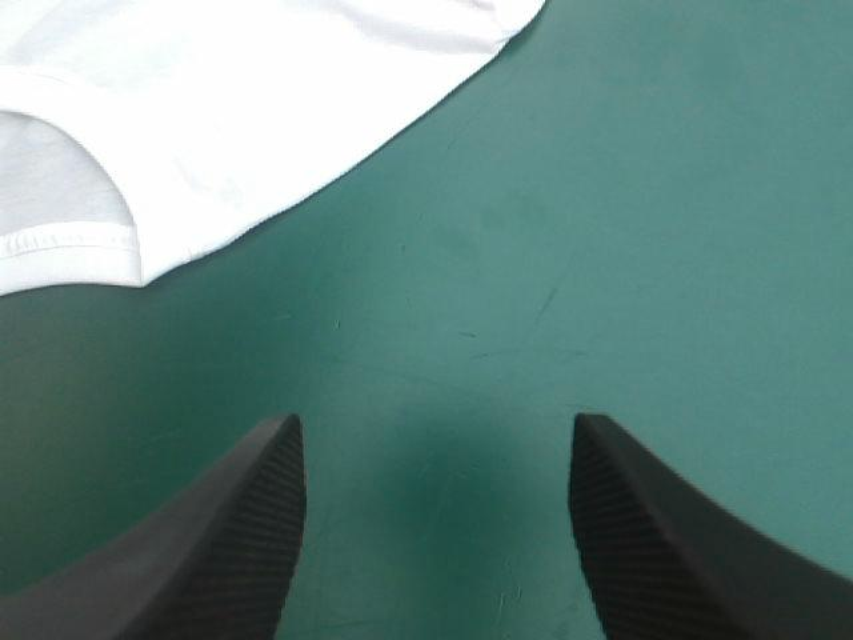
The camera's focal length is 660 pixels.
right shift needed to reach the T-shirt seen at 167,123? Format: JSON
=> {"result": false}
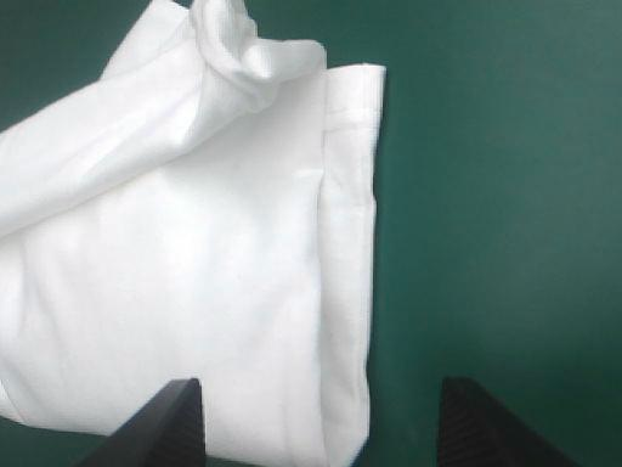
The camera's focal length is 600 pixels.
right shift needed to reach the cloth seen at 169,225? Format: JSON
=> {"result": false}
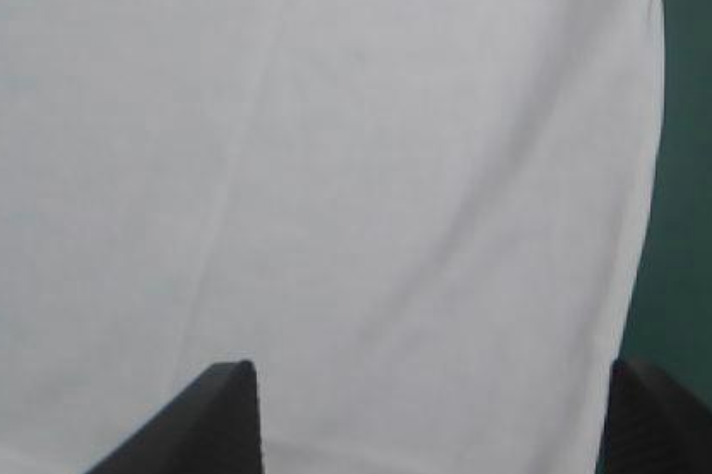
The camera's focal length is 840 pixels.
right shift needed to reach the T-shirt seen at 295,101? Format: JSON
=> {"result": false}
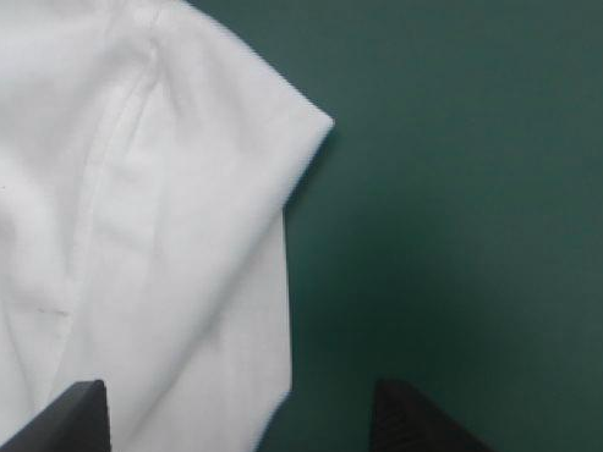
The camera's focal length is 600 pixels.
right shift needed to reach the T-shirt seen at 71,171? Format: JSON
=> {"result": false}
